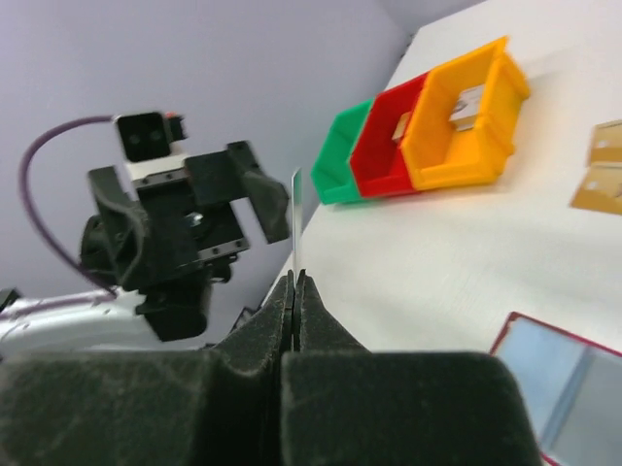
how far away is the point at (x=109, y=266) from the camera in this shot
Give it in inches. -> 14.1 in
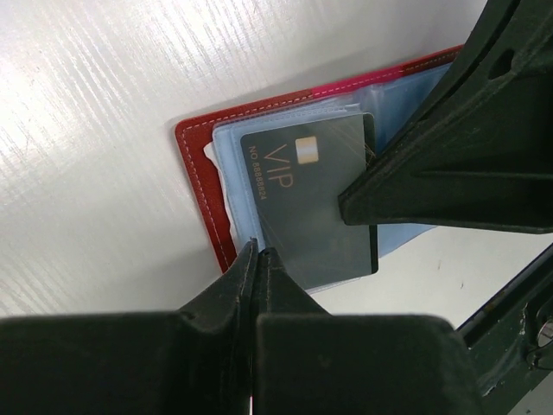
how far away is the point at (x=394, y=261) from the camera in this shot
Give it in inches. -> 8.3 in
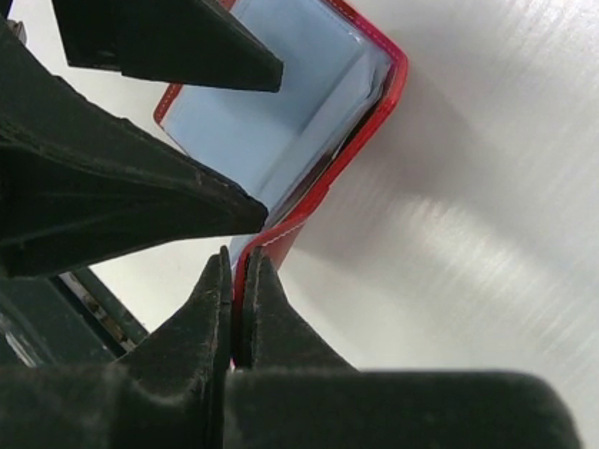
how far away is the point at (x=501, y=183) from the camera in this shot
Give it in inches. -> 8.2 in
